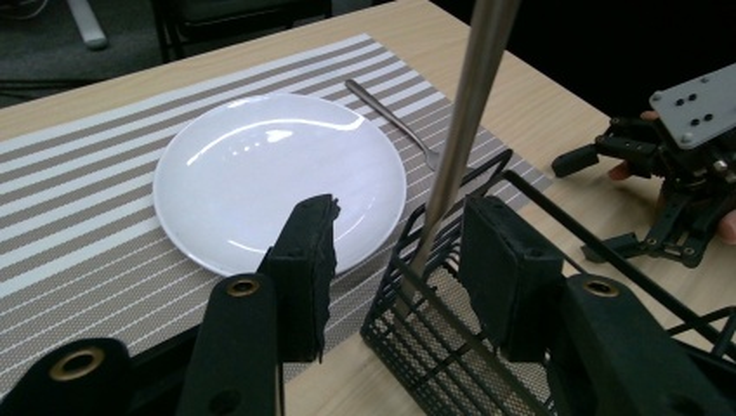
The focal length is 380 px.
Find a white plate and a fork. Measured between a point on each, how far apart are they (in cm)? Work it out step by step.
White plate: pixel (276, 149), depth ~ 34.1 cm
Fork: pixel (358, 92), depth ~ 40.7 cm
Gap across the image ~ 10.2 cm
Depth gap = 40.7 - 34.1 = 6.6 cm
Distance = sqrt(gap across the image**2 + depth gap**2) = sqrt(10.2**2 + 6.6**2) = 12.1 cm
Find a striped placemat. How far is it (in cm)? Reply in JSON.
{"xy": [101, 281], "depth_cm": 25.6}
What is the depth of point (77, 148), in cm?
32.2
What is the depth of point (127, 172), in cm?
31.3
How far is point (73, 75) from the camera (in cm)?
129.4
